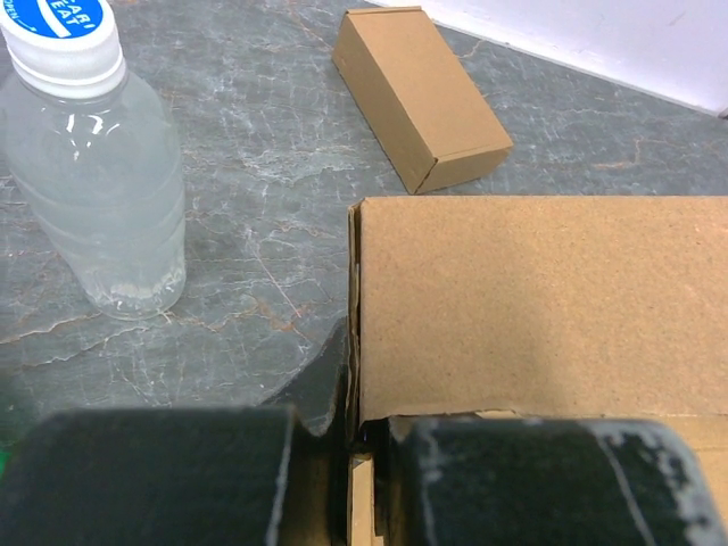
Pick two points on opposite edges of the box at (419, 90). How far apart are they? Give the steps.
Actual size ≈ 10.5 cm
Opposite edges: (368, 121), (461, 66)
Size in the image = sqrt((461 - 368)^2 + (121 - 66)^2) = 108 px
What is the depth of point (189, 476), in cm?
3.2
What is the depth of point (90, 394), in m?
0.271
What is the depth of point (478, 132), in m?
0.398
